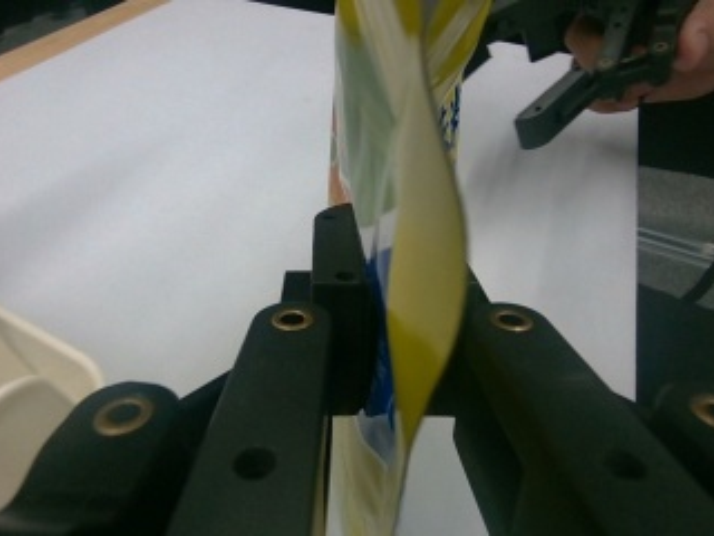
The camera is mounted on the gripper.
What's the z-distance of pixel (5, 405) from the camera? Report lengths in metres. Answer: 0.107 metres
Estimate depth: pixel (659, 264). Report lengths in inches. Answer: 49.7 inches
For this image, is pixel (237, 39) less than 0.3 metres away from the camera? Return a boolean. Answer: false
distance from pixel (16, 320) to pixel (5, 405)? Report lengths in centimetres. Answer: 6.9 centimetres
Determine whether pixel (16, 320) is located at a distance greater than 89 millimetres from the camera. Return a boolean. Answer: true
